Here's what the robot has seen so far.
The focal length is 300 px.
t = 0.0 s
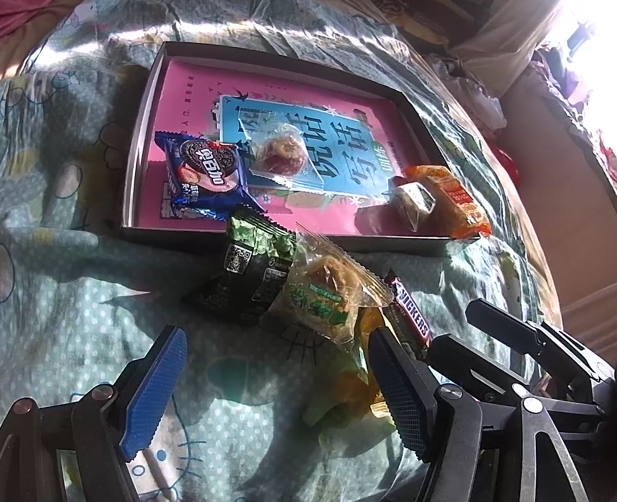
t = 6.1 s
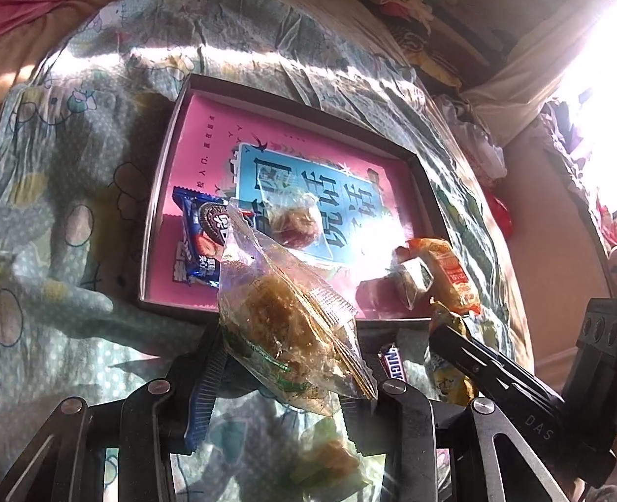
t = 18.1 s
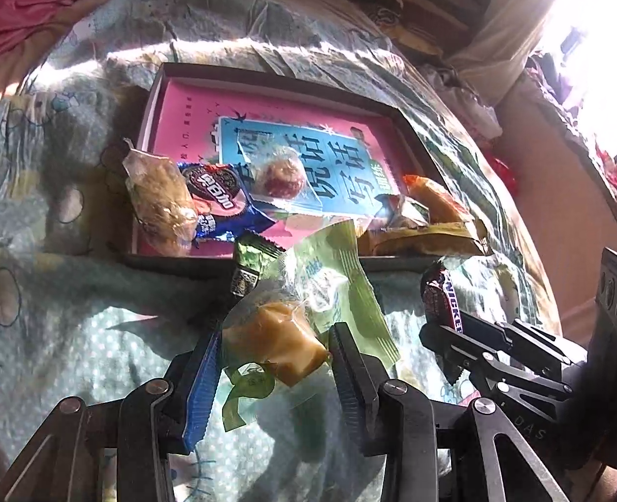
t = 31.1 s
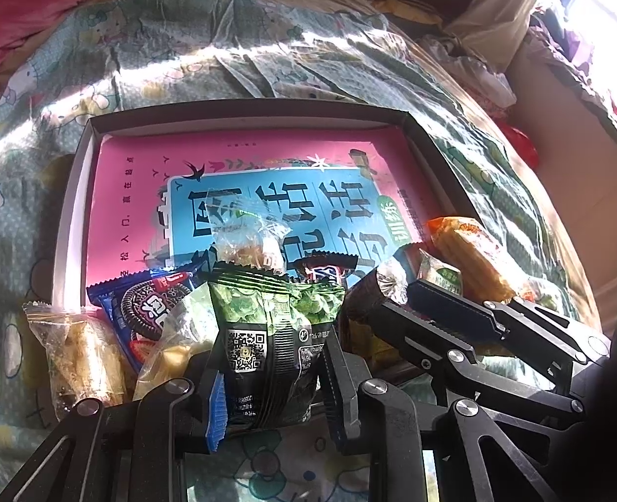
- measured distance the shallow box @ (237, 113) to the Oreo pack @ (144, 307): 17.5 centimeters
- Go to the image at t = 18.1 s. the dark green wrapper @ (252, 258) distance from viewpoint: 15.5 centimeters
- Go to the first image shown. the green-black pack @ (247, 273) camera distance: 15.3 centimeters
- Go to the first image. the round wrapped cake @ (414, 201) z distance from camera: 24.8 centimeters
